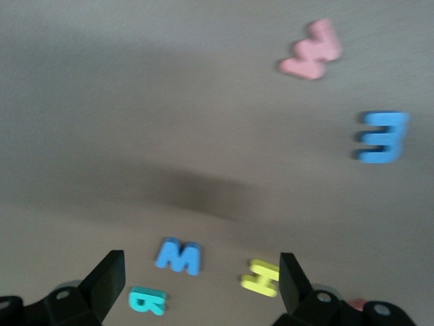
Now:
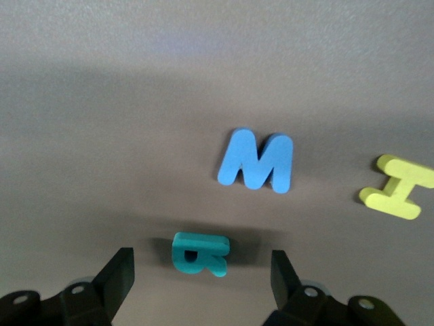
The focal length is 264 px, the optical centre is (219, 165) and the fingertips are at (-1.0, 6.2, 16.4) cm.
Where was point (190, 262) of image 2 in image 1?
[140, 305]
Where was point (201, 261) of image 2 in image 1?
[147, 305]
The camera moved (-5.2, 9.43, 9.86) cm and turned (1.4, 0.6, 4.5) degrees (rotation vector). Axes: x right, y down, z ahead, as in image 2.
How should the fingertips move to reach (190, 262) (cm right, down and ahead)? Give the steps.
Match in image 1: (140, 305)
Lens distortion: small
Corrected for the turn = (140, 305) rotated by (-1.4, -0.6, -4.5) degrees = (148, 320)
Disparity in y = 320 - 262 = 58 px
Pixels from centre = 320 - 165 = 155 px
Depth = (focal length * move down - pixels from centre * move ahead) / disparity = (264 * 9.43 - 155 * 9.86) / 58 = (2489.52 - 1528.3) / 58 = 961.22 / 58 = 16.6 cm
Right of the camera = (x - centre x) * depth / focal length = (190 - 219) * 16.6 / 264 = -1.8 cm
Down from the camera = (y - centre y) * depth / focal length = (262 - 165) * 16.6 / 264 = 6.1 cm
From the fingertips = (right, down, depth) - fingertips = (-1.8, 6.1, 16.6) - (-1.0, 6.2, 16.4) = (-0.8, -0.1, 0.2) cm
Is that point where the fingertips would close? yes
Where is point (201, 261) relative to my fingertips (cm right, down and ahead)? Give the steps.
Match in image 1: (147, 305)
Lens distortion: small
Corrected for the turn = (147, 305) rotated by (-1.4, -0.6, -4.5) degrees = (155, 319)
Disparity in y = 319 - 261 = 58 px
Pixels from centre = 319 - 165 = 154 px
Depth = (focal length * move down - pixels from centre * move ahead) / disparity = (264 * 9.43 - 154 * 9.86) / 58 = (2489.52 - 1518.44) / 58 = 971.08 / 58 = 16.7 cm
Right of the camera = (x - centre x) * depth / focal length = (201 - 219) * 16.7 / 264 = -1.1 cm
Down from the camera = (y - centre y) * depth / focal length = (261 - 165) * 16.7 / 264 = 6.1 cm
From the fingertips = (right, down, depth) - fingertips = (-1.1, 6.1, 16.7) - (-1.0, 6.2, 16.4) = (-0.1, -0.1, 0.3) cm
Is that point where the fingertips would close? yes
